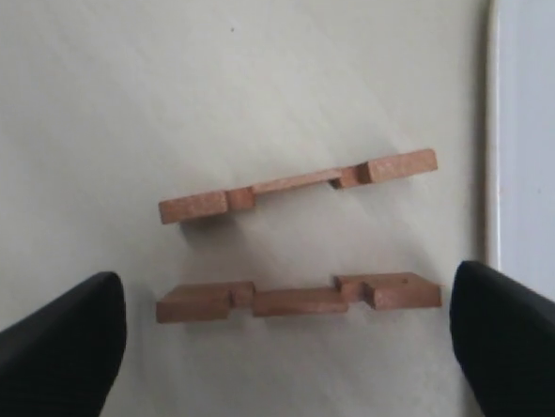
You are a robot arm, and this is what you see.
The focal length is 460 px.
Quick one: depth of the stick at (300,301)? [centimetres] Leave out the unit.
13.3
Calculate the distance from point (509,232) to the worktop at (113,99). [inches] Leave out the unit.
5.1
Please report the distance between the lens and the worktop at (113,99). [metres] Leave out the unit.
0.142
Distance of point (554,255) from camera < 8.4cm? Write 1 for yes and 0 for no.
0
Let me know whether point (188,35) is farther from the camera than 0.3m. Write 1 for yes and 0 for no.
0
